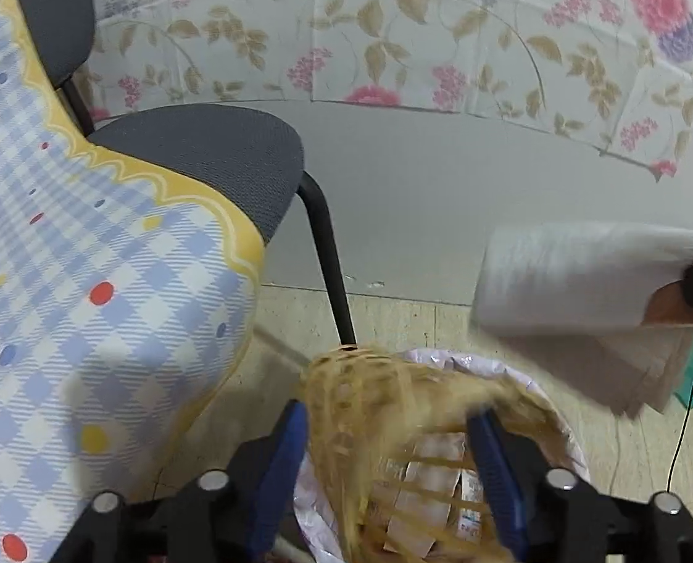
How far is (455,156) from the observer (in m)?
0.541

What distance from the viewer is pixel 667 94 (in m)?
0.367

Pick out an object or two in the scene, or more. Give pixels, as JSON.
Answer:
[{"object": "trash bin", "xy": [570, 442]}, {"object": "blurred yellow mesh net", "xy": [382, 436]}]

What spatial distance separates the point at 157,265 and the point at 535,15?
50.8 centimetres

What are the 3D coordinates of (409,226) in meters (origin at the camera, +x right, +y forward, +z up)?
(0.108, 0.652, 0.097)

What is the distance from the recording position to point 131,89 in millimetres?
507

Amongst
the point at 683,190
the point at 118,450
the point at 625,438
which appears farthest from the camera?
the point at 625,438

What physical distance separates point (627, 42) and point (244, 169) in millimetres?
525

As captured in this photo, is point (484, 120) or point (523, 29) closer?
point (523, 29)

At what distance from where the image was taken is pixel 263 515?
0.227ft

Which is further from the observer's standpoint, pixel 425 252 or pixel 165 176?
pixel 425 252

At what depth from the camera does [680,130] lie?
0.396 meters

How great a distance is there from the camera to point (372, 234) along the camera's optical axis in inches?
26.75

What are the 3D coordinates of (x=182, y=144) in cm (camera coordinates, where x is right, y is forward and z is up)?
(-14.1, 28.9, 11.8)

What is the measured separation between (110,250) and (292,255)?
1.790 feet

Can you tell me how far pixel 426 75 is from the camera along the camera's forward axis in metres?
0.458

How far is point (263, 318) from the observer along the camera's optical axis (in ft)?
2.510

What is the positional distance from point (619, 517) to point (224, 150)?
310mm
